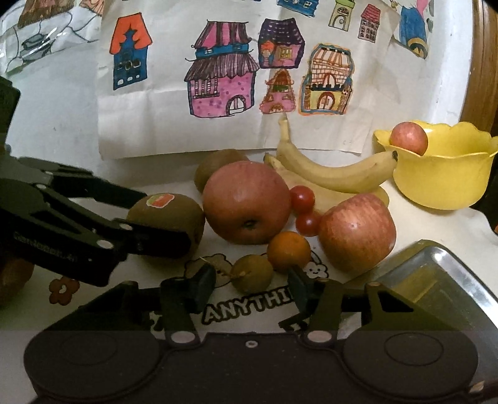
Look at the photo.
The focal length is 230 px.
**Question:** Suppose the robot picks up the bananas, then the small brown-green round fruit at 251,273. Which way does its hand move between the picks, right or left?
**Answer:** Left.

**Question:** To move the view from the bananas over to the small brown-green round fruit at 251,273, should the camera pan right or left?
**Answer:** Left.

